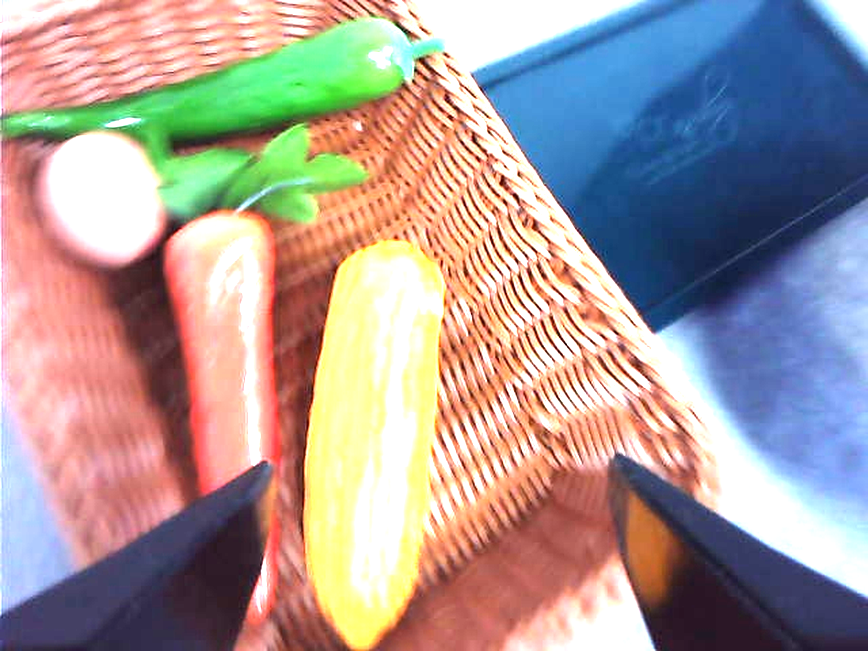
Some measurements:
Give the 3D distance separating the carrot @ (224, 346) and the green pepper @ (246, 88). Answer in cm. 11cm
